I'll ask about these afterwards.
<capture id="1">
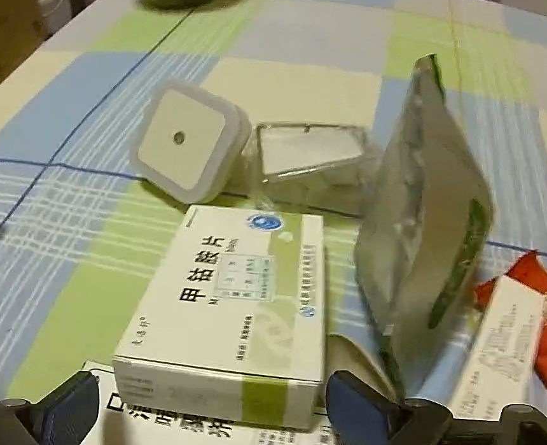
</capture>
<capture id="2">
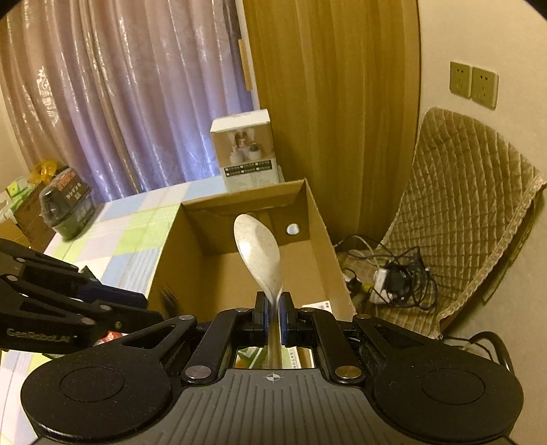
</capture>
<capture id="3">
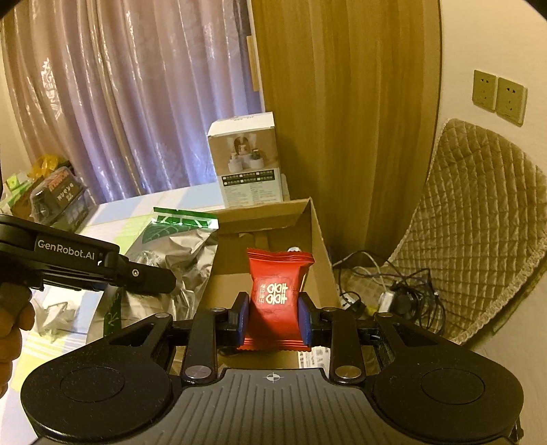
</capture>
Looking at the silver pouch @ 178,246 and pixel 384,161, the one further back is pixel 384,161.
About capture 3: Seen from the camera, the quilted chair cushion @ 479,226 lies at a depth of 428 millimetres.
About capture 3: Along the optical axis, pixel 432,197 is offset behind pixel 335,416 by 556 millimetres.
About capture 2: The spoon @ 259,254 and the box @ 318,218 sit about 212 millimetres from each other.
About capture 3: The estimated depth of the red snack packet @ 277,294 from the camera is 142 millimetres.
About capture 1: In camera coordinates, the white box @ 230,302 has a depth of 180 millimetres.
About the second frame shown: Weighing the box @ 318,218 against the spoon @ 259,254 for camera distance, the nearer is the spoon.
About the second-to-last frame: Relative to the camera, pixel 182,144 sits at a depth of 1494 millimetres.
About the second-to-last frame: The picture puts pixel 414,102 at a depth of 633 millimetres.
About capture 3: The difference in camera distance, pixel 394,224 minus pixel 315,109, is 265 millimetres.
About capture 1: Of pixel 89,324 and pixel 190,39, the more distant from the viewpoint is pixel 190,39.
